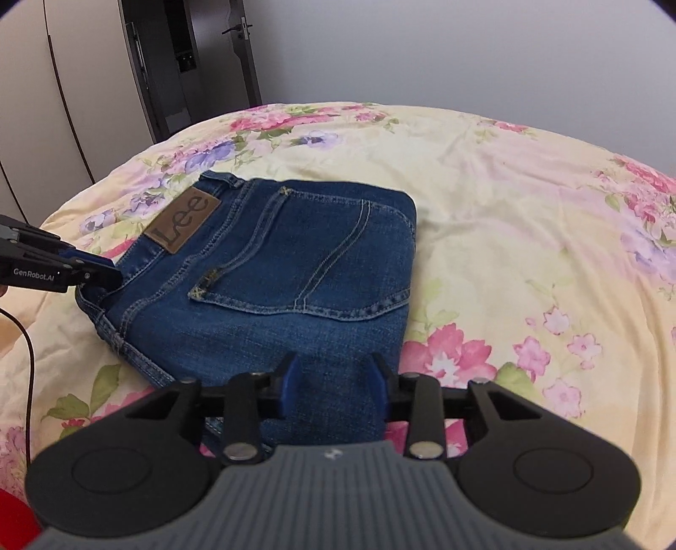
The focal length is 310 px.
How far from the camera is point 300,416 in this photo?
145 mm

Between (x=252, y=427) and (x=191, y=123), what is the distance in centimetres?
462.8

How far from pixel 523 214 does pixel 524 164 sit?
0.141 metres

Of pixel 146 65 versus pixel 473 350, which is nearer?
pixel 473 350

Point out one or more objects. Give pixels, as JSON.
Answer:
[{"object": "black cable", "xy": [31, 367]}]

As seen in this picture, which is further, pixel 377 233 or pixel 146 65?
pixel 146 65

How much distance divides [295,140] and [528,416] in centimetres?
51.5

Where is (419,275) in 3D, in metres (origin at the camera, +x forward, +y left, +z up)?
(0.251, -0.069, 0.007)

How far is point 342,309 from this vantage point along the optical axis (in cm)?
19.7

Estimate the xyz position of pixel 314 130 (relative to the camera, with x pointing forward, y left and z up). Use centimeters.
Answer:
(52.2, 3.6, 27.5)

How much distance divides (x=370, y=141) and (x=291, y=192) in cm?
25.1

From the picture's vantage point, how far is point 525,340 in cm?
19.4

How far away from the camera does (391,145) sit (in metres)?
0.445

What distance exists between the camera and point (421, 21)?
1211mm

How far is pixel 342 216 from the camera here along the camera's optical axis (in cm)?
25.8

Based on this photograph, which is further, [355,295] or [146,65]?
[146,65]

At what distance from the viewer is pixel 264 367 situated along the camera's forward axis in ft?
0.546

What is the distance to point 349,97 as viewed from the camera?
1.796m
